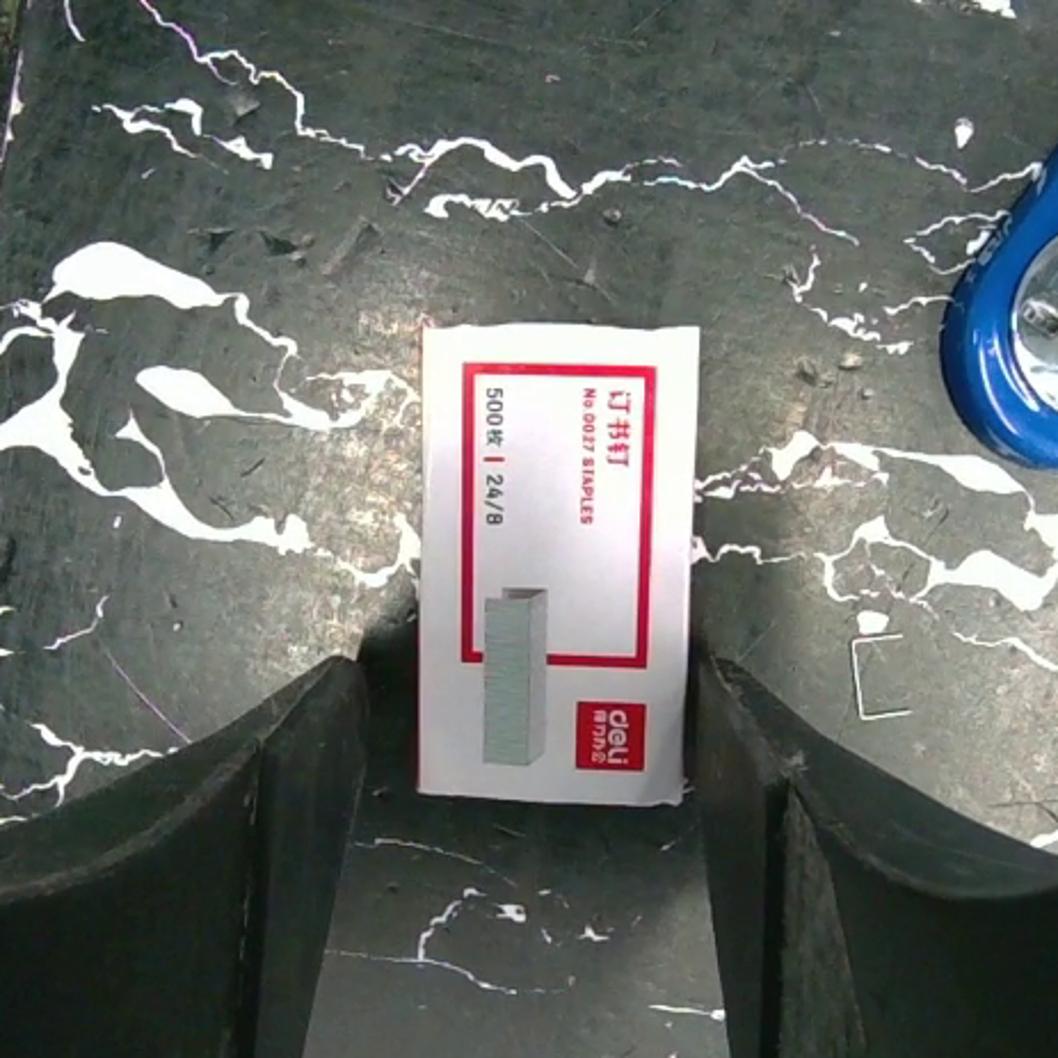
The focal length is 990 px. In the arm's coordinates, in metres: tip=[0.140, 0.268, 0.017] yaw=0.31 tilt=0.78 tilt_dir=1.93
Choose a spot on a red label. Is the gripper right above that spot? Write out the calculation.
Red label: pixel (611, 734)
Spot straight below the gripper: (520, 675)
Error right in the image ≈ 0.014 m
Error up in the image ≈ -0.006 m
Image right, in the arm's axes = (cos(yaw), sin(yaw)) = (cos(0.31), sin(0.31)) = (0.952, 0.305)
Image up, in the arm's axes = (-sin(yaw), cos(yaw)) = (-0.305, 0.952)
Move = error right · image right + error up · image up = 0.014 · (0.952, 0.305) + (-0.006) · (-0.305, 0.952) = (0.015, -0.001) m
Goal = tip + move = (0.140, 0.268) + (0.015, -0.001) = (0.155, 0.267) m
Length of the move = √(0.015² + (-0.001)²) = 0.015 m
Lined up (within 0.02 m)? 0.015 < 0.02, so yes
